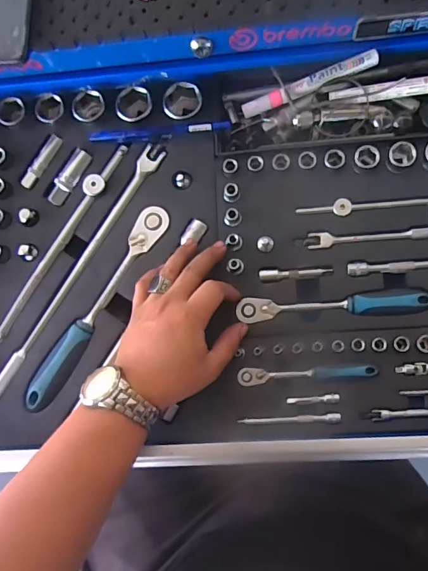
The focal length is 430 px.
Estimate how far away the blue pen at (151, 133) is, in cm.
45.6
